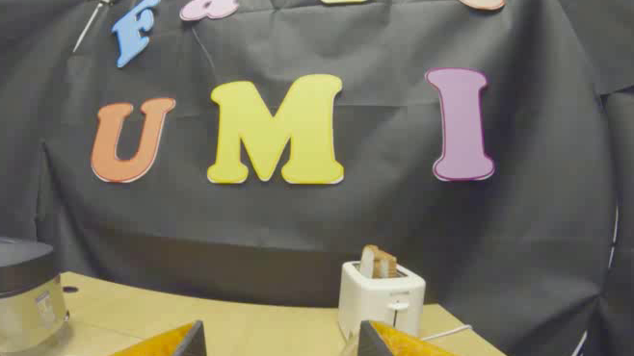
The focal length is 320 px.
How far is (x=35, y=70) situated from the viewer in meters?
0.837

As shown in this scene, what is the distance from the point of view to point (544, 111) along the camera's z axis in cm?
62.6

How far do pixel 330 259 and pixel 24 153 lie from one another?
1186 millimetres

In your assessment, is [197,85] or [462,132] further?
[197,85]

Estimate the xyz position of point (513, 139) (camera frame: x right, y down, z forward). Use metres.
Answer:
(0.471, -0.116, 0.655)

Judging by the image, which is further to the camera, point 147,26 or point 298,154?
point 147,26

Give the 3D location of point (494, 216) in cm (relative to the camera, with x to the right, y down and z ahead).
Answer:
(42.2, 9.0, 66.1)

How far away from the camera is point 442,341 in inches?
20.39

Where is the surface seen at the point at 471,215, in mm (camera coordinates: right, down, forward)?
(366, 88, 681)

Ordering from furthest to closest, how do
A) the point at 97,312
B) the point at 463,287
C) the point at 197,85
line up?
the point at 197,85 → the point at 463,287 → the point at 97,312

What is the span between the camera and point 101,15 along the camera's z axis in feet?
3.169

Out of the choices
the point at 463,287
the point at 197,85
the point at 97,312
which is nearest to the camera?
the point at 97,312

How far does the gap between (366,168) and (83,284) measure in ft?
2.940

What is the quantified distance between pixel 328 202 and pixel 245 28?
0.627 meters

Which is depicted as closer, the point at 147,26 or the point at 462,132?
the point at 462,132

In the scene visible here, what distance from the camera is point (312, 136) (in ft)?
2.463

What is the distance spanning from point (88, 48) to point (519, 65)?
1490mm

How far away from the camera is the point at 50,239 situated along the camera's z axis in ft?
2.718

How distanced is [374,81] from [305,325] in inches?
26.08

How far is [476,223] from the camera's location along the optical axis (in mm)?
678

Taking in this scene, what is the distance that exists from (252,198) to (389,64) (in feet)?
1.670

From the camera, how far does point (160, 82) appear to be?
0.862 meters

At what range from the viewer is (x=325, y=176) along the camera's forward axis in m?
0.734
